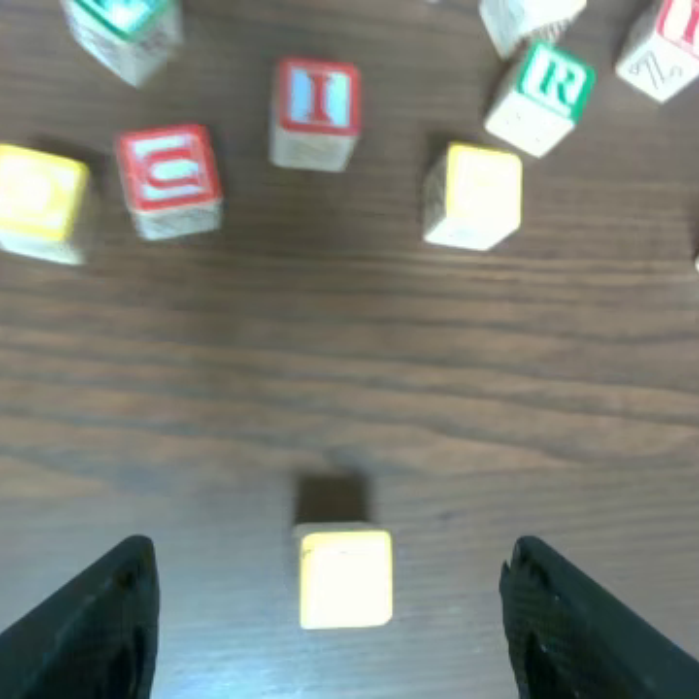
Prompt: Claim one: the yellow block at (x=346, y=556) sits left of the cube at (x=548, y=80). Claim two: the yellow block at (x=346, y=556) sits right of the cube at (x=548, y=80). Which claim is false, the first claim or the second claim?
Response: The second claim.

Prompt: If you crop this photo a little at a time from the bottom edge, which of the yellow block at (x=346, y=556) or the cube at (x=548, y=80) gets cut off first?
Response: The yellow block.

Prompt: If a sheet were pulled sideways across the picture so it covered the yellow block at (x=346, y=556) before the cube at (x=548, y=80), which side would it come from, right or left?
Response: Left.

